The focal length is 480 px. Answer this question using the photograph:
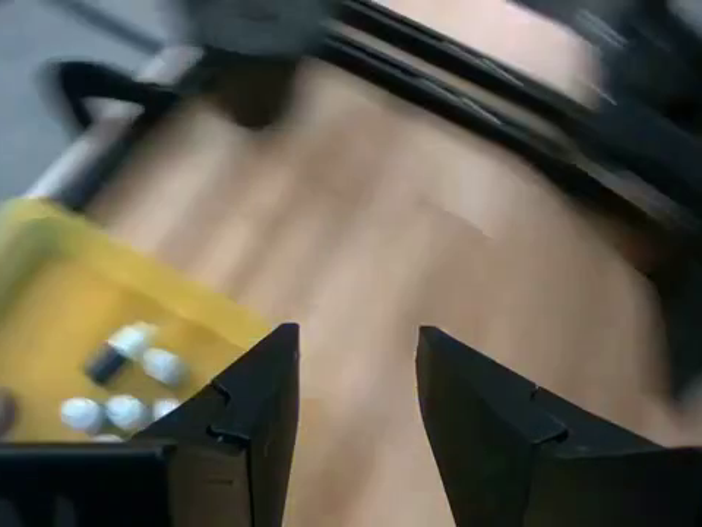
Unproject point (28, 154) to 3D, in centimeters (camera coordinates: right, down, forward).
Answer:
(-89.0, -30.1, 124.7)

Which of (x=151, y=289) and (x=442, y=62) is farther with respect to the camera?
(x=442, y=62)

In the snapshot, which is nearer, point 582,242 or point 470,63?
point 582,242

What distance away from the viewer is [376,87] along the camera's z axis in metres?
0.438

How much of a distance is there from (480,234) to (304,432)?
0.677 feet

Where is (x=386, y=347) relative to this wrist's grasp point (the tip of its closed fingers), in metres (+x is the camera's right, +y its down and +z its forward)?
(0.021, 0.040, 0.227)

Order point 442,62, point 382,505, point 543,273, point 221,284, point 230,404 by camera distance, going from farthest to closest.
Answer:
point 442,62 > point 543,273 > point 221,284 > point 382,505 > point 230,404

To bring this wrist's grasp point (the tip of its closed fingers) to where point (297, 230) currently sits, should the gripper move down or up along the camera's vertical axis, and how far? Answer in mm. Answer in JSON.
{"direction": "up", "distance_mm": 45}

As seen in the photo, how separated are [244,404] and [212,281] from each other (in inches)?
11.05

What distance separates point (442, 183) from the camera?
0.404 meters

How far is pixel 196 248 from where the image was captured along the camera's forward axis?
0.345 m

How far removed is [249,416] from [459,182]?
1.213 ft

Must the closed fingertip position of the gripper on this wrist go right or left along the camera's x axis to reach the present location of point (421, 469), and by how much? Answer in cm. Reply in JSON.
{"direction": "right", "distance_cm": 4.2}

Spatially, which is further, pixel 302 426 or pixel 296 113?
pixel 296 113

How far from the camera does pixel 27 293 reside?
0.303 meters

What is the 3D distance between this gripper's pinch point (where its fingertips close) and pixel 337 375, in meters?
0.221

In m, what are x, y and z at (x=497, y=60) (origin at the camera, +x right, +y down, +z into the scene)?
(0.140, -0.194, 0.461)

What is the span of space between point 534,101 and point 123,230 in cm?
37.6

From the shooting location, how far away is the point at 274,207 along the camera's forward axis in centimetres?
36.9

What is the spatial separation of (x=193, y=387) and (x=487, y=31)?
434 mm

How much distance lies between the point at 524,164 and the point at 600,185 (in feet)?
0.213

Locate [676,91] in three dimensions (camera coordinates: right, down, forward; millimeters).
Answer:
(221, -117, 334)

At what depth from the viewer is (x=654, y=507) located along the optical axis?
0.128ft

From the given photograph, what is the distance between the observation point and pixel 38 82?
133.9 cm

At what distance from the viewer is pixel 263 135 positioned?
395 millimetres

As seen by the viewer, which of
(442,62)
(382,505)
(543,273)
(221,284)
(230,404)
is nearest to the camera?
(230,404)

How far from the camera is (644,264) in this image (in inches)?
15.80
